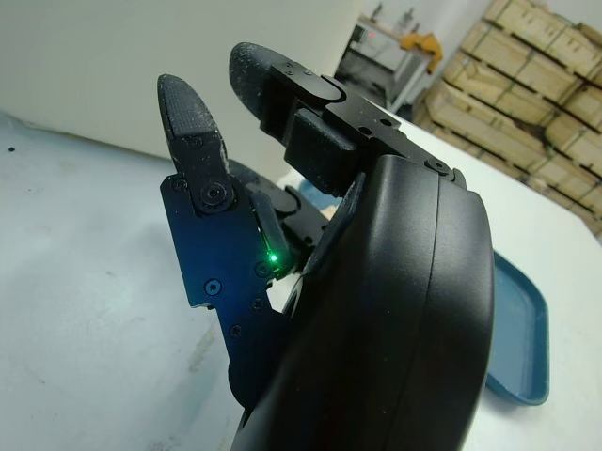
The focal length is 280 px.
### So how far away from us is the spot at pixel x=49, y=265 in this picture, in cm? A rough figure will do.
about 14 cm

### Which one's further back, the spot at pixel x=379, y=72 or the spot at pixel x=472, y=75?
the spot at pixel x=379, y=72

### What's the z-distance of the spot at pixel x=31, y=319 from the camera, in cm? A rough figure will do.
about 12 cm

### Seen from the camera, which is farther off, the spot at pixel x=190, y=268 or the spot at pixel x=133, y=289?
the spot at pixel x=133, y=289

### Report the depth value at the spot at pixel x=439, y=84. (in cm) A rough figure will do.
about 279 cm

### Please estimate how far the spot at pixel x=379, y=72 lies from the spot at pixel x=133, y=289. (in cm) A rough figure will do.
about 394 cm

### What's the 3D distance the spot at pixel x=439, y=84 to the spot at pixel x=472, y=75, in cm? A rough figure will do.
about 30 cm

